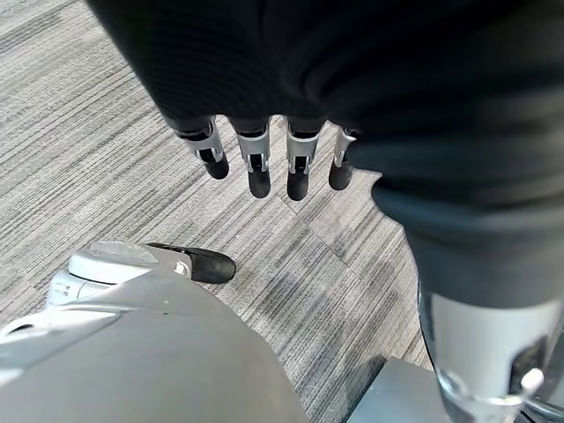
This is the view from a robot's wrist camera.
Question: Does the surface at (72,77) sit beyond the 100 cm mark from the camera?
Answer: no

